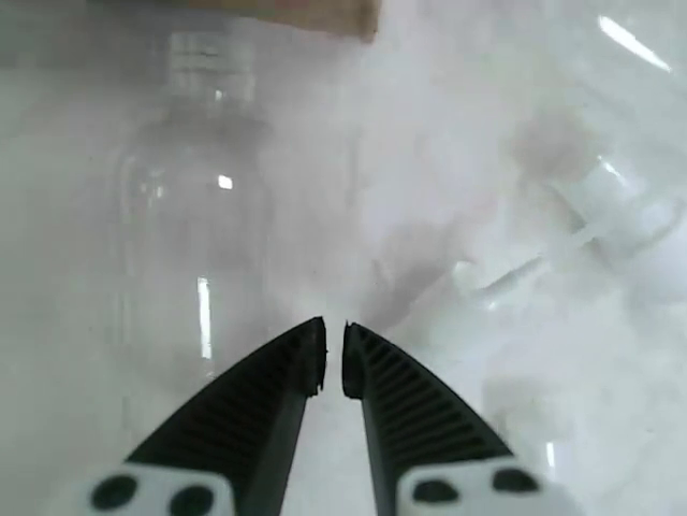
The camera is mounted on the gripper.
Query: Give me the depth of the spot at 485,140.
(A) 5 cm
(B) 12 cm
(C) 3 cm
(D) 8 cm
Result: B
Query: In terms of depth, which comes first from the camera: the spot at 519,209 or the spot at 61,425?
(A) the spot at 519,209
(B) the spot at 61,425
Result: A
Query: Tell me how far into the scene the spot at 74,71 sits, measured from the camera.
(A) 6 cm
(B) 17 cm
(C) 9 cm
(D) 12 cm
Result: D
